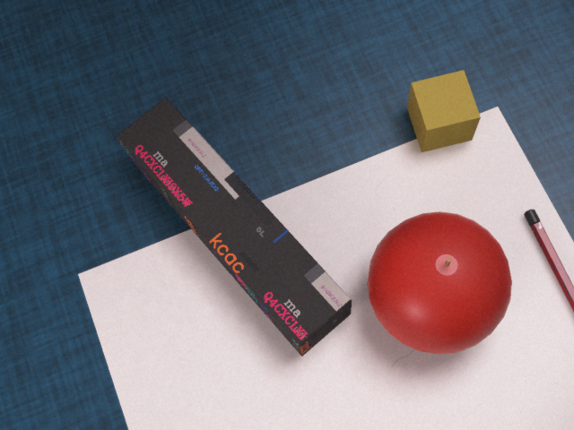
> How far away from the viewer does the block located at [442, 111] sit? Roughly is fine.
~522 millimetres
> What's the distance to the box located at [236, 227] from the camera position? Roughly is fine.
~498 millimetres
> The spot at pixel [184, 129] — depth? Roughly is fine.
~522 millimetres
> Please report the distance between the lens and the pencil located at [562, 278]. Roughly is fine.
~511 millimetres
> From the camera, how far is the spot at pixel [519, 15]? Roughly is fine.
~582 millimetres
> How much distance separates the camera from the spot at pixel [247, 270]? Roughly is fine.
~489 millimetres
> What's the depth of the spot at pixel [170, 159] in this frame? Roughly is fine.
~516 millimetres
